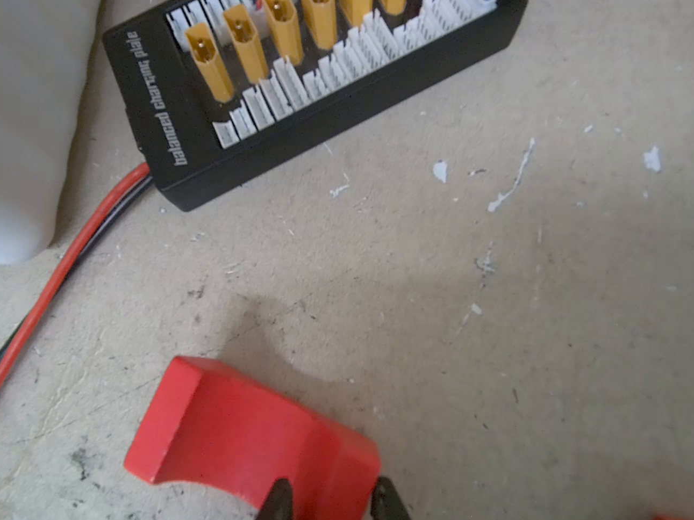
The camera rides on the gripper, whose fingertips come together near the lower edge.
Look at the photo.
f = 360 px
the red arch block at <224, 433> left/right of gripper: left
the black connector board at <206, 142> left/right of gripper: left
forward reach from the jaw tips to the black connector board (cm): 7
